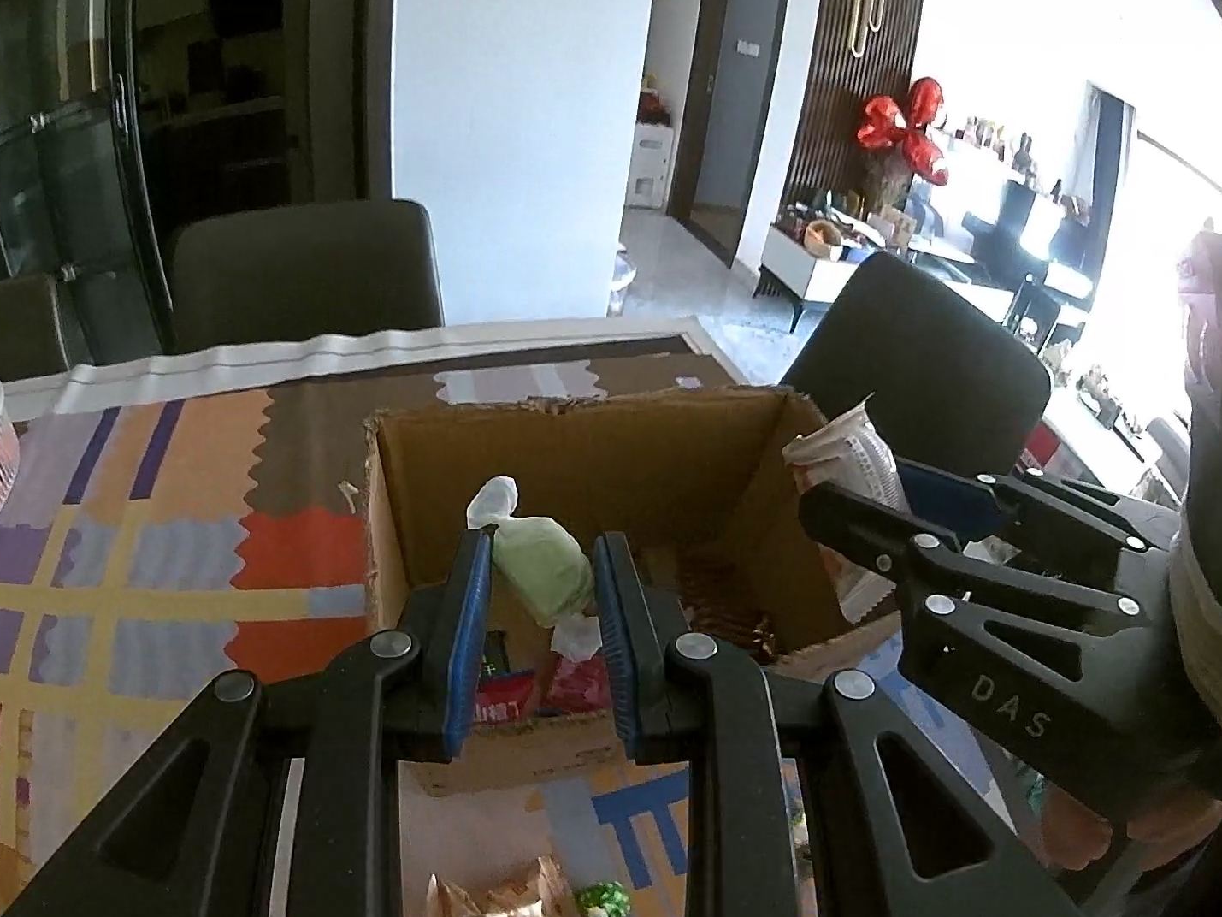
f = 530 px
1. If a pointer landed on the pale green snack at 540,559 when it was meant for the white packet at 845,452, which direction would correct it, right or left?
right
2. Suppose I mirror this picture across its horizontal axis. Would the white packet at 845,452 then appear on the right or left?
right
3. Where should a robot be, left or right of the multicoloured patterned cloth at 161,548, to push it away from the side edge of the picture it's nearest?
left
